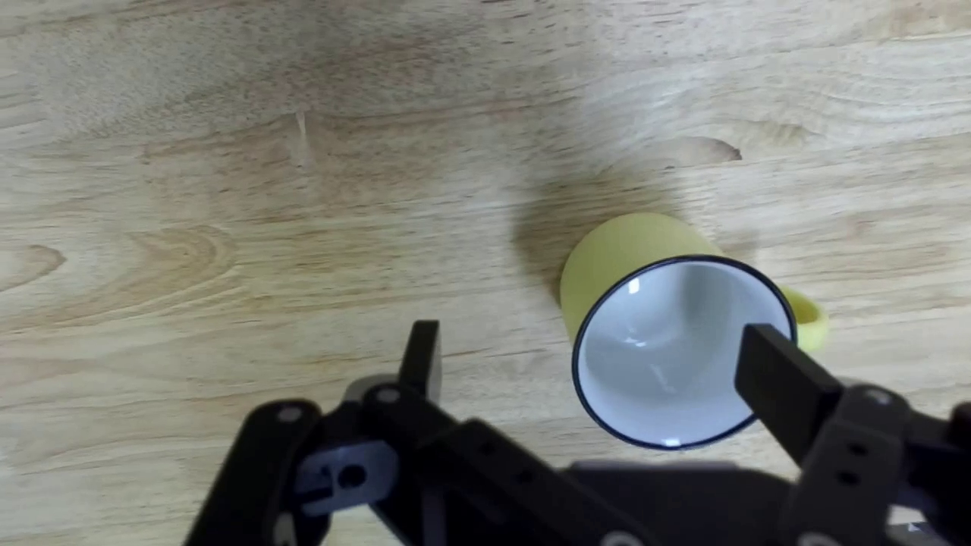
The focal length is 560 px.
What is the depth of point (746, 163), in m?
0.29
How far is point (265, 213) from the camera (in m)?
0.30
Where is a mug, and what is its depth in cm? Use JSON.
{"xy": [662, 300], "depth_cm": 31.6}
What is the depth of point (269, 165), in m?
0.29
